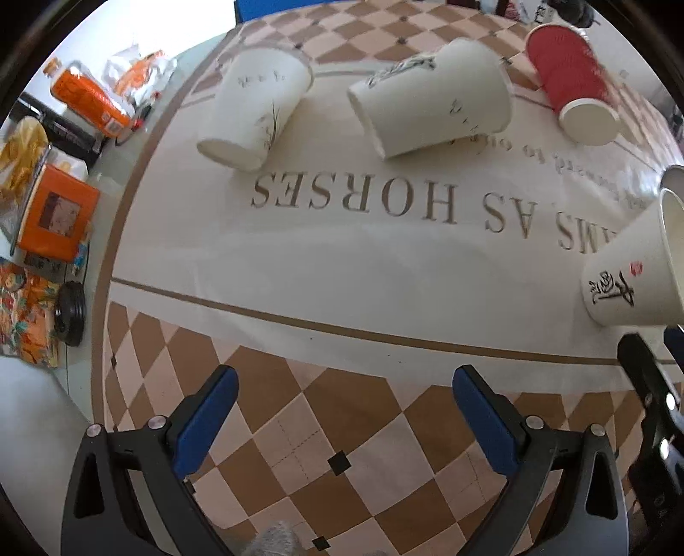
<question>What's the camera's distance to the surface at [163, 376]? In millimeters, please. No need to be exact.</question>
<answer>The estimated depth of the surface at [163, 376] from the camera is 171 millimeters.</answer>
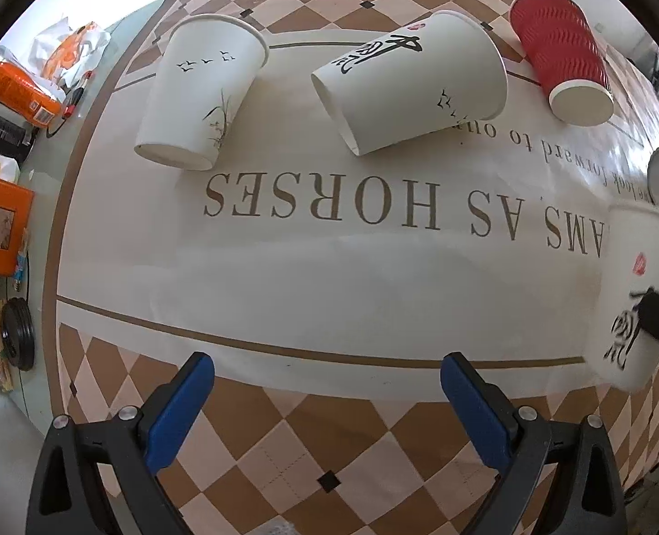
<question>What's the camera's distance to the surface at [525, 294]? In millimeters, please. No need to be exact.</question>
<answer>The estimated depth of the surface at [525, 294] from the camera is 139 millimeters.</answer>
